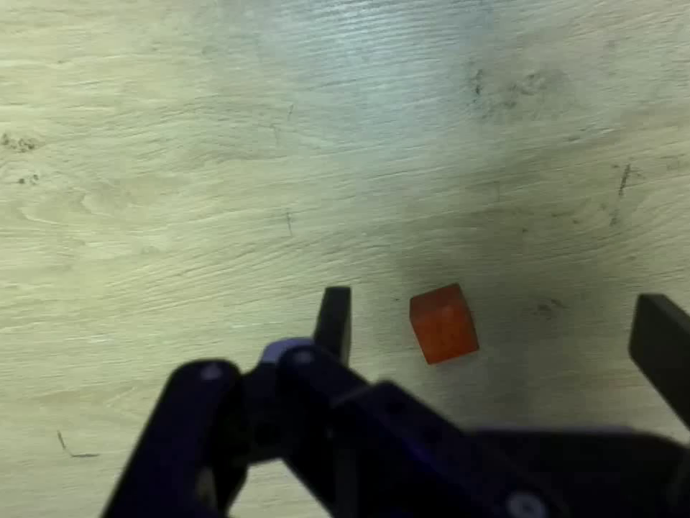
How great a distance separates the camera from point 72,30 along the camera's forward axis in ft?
1.228

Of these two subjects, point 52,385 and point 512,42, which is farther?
point 52,385

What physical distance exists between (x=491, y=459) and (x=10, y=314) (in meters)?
0.476

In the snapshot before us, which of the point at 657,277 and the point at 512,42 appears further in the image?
the point at 657,277

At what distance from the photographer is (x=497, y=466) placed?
0.074 m

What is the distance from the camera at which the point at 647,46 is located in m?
0.327

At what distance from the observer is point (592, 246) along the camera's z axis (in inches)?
14.54

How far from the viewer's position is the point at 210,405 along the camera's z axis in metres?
0.100

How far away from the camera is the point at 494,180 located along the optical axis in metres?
0.365

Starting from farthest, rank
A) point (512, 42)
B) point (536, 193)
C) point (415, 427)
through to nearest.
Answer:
point (536, 193) → point (512, 42) → point (415, 427)

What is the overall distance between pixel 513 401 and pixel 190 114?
327 millimetres

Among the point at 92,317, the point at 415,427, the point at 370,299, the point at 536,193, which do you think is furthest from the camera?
the point at 92,317

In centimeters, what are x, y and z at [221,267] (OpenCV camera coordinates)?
(-9.4, 0.6, 41.2)

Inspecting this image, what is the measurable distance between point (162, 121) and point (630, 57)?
1.050ft

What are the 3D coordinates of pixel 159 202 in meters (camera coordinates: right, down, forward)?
(-0.137, -0.042, 0.403)

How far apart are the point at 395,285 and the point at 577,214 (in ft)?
0.462

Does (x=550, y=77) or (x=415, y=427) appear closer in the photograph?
(x=415, y=427)

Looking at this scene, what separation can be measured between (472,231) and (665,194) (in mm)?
135

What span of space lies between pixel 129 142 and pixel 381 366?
0.825 ft

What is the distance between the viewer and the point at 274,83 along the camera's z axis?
0.366 metres

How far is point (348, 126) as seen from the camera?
368 millimetres

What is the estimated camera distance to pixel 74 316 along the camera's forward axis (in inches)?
17.42

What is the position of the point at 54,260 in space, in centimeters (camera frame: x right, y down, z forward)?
(-22.6, 0.1, 42.9)
